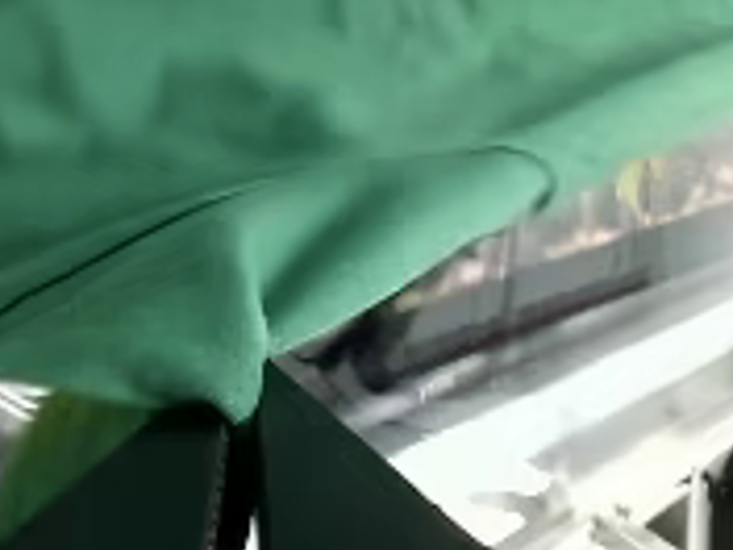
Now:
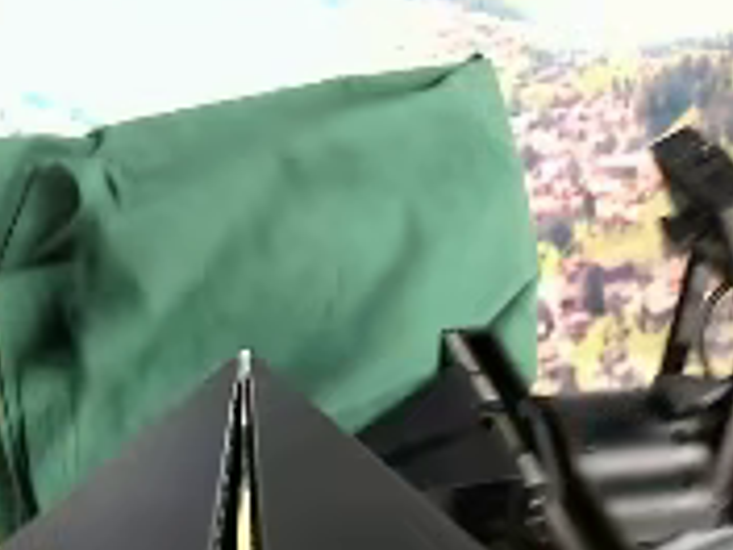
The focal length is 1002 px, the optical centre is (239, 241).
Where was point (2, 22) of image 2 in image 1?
out of view
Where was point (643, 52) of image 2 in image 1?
out of view
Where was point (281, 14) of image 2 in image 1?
out of view
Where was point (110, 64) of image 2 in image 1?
out of view
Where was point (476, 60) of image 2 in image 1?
out of view
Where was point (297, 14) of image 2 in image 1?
out of view
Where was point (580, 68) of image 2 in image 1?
out of view
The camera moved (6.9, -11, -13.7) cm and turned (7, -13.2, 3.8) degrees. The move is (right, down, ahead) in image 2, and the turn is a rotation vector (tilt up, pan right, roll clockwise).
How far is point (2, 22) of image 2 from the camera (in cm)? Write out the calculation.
Match in image 1: out of view, so can't triangulate
Depth by eye: about 48.7 cm
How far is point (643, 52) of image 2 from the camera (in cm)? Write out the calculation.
Match in image 1: out of view, so can't triangulate
Depth by eye: about 67.3 cm
